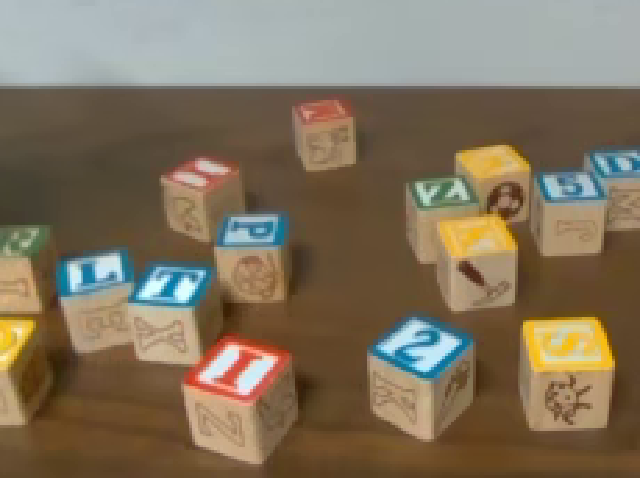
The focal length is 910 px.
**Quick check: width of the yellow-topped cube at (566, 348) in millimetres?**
32

